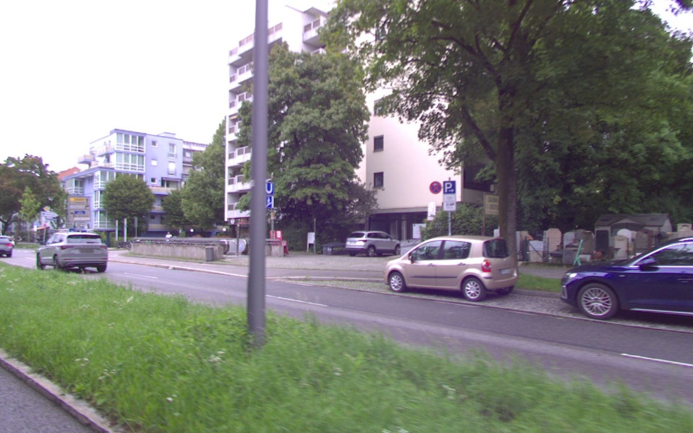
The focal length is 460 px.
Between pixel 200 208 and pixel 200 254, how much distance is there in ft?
99.5

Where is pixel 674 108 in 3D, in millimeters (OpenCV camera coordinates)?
(10304, -3285, 14548)

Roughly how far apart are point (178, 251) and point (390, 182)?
16.0m

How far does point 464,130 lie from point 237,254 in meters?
15.7

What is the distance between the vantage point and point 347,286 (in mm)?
13991

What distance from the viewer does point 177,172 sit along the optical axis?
244 ft

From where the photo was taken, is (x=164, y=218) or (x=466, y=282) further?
(x=164, y=218)

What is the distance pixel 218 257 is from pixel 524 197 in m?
16.9

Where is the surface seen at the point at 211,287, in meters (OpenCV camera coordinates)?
(-3.77, 1.92, 13.04)

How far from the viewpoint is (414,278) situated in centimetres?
1272

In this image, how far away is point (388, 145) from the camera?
35512mm

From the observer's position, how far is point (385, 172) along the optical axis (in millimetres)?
35662

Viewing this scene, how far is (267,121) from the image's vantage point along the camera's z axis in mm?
4489

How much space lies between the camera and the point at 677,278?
8.34 metres

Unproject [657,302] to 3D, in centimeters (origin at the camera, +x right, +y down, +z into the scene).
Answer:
(581, 156, 859)

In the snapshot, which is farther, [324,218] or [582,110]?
[324,218]

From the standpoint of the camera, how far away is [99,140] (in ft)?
246

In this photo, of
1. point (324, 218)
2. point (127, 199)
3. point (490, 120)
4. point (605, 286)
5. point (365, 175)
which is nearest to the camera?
point (605, 286)

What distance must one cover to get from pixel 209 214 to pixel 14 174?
33.7 m

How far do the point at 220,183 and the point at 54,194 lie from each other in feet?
104

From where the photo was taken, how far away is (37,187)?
2774 inches

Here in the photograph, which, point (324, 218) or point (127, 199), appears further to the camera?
point (127, 199)

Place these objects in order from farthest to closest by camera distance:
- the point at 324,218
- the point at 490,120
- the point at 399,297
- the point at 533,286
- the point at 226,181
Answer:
the point at 226,181 > the point at 324,218 > the point at 490,120 > the point at 533,286 > the point at 399,297
